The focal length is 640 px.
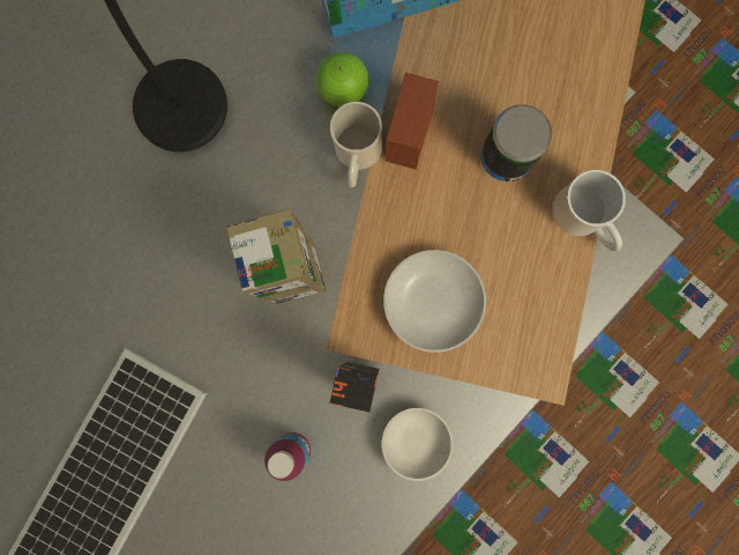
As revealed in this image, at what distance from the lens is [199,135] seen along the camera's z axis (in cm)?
91.1

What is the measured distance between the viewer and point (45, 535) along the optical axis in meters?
0.863

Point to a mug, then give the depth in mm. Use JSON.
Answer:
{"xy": [357, 134], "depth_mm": 919}

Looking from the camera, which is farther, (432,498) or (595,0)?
(595,0)

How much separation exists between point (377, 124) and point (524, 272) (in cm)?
28.8

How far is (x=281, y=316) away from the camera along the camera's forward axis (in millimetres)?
901

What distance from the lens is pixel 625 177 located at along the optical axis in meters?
1.741

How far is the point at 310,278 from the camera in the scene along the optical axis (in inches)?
28.35

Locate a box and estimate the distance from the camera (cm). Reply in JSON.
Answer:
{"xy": [410, 120], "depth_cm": 82.1}

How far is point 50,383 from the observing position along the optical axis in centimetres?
90.0

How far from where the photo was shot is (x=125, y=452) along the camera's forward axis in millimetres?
871

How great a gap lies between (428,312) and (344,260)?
139 mm

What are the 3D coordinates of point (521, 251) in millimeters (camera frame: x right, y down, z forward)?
(212, -36, 901)

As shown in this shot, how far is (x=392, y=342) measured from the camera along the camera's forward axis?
2.929 feet

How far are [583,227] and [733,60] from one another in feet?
4.212

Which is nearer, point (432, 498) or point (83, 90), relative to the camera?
point (432, 498)

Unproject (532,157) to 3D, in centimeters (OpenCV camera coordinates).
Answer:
(20.4, -14.9, 80.3)

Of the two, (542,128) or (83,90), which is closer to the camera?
(542,128)

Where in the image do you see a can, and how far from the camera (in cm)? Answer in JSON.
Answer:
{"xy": [516, 142], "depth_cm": 80.4}

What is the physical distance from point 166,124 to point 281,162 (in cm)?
17.0
